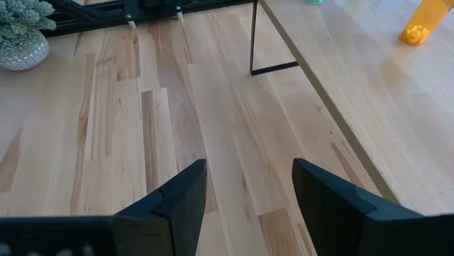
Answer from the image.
Q: How far off is the translucent orange bottle seen at [433, 11] from the fingertips in each gripper direction? Report lengths in cm. Round it.
A: 17 cm to the right, 8 cm up, 13 cm forward
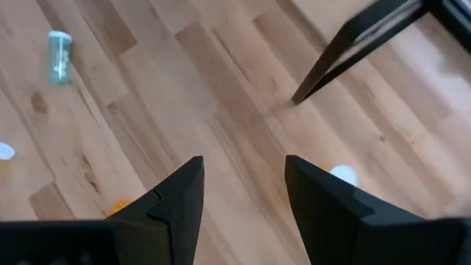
Q: How far off is the green medicine bottle seen at [60, 38] from the fingertips in each gripper direction? Report lengths in cm. Round it.
A: 22 cm to the left, 4 cm up, 25 cm forward
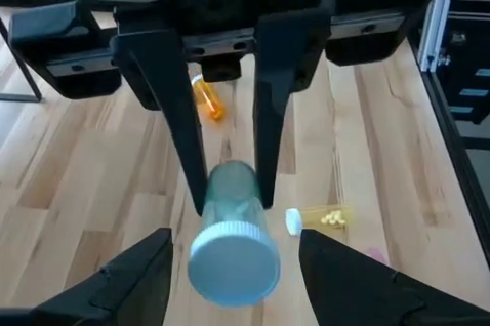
Q: How far off is the yellow bottle seen at [206, 96] from the fingertips in each gripper direction? Report lengths in cm. Round it.
A: 2 cm to the left, 2 cm up, 34 cm forward
